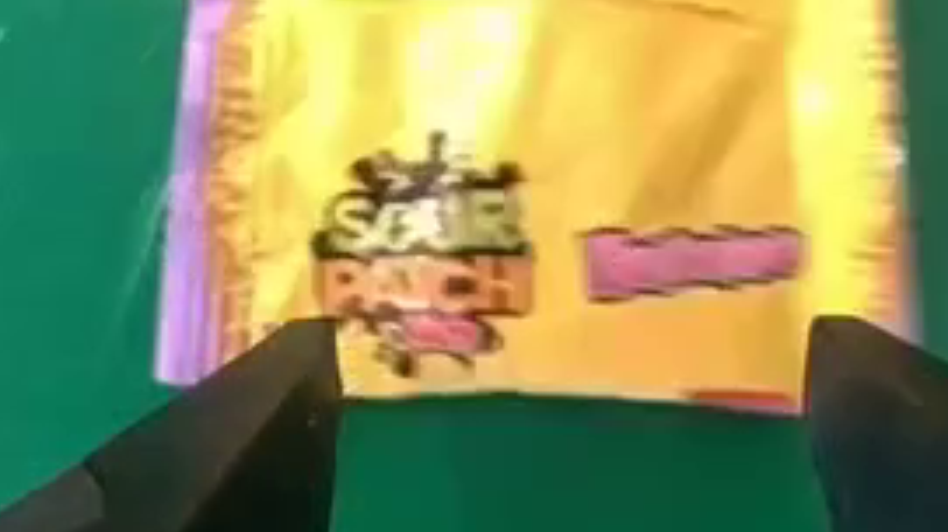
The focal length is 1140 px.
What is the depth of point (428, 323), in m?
0.118
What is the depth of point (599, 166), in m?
0.120
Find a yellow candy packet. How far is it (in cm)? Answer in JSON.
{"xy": [540, 131], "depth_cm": 12.0}
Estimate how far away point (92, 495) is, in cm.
6.9
